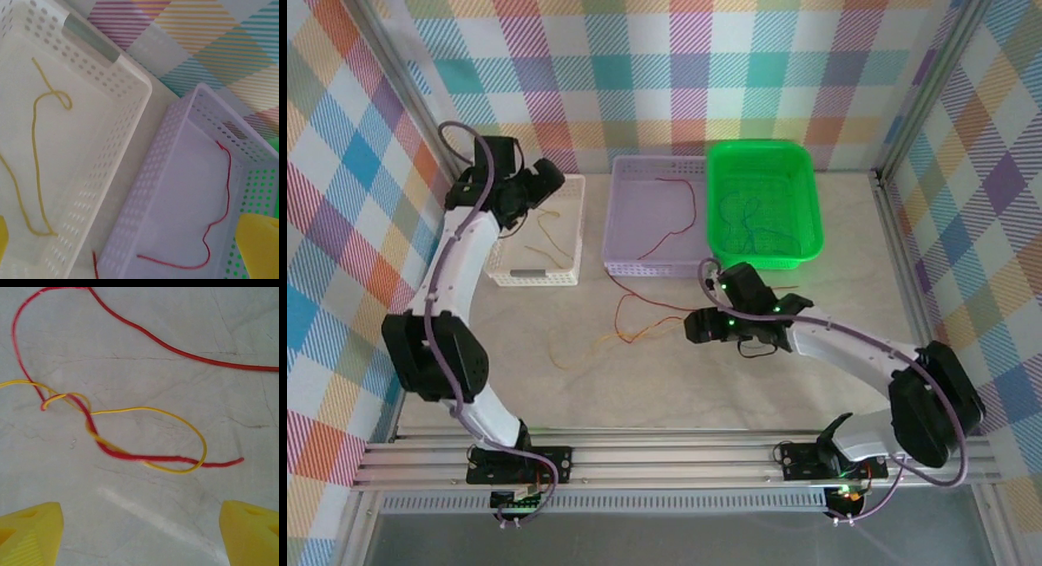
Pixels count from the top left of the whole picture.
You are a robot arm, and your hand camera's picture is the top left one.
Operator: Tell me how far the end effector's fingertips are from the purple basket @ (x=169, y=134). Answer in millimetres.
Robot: 282 millimeters
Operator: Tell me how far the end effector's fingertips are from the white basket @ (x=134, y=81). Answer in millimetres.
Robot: 259 millimeters
